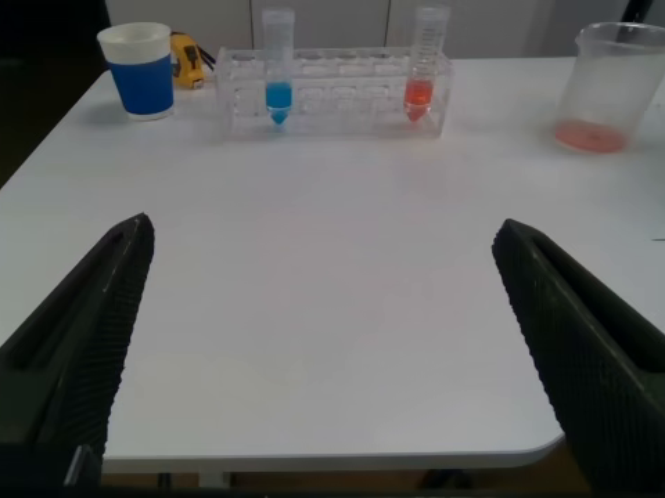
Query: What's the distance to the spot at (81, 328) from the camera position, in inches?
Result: 2.8
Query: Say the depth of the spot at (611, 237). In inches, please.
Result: 14.8
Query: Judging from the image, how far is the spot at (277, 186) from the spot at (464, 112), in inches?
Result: 10.3
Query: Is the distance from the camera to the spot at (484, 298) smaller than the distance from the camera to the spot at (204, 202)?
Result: yes
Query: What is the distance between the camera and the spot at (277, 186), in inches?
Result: 16.1
